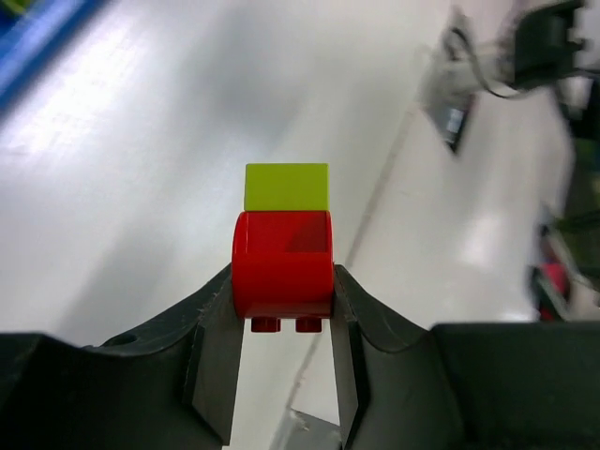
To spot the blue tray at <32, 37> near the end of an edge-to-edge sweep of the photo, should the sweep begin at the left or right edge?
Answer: Right.
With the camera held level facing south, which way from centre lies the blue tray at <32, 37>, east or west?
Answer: East.
